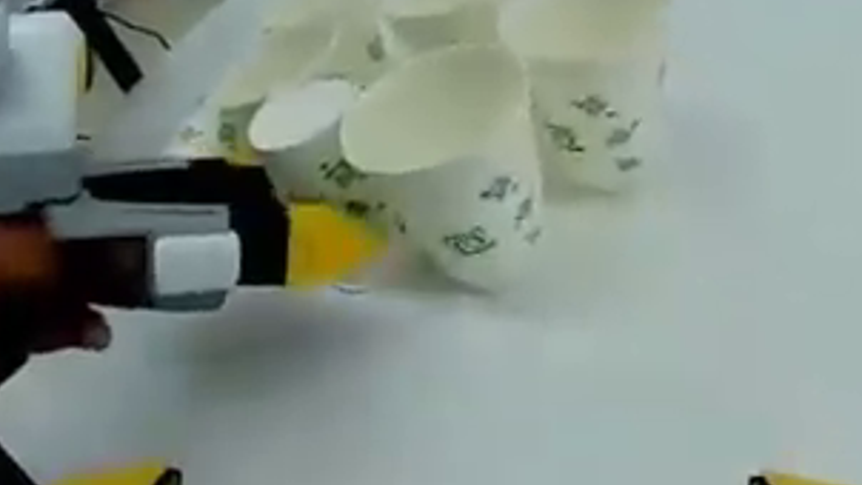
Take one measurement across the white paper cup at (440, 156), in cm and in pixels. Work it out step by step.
Physical size ≈ 9.6 cm
Edges: (425, 54), (460, 280)
Apparent size = √((460 − 425)² + (280 − 54)²) = 229 px
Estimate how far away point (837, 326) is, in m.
0.187
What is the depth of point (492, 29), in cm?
28.1
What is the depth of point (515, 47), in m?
0.232
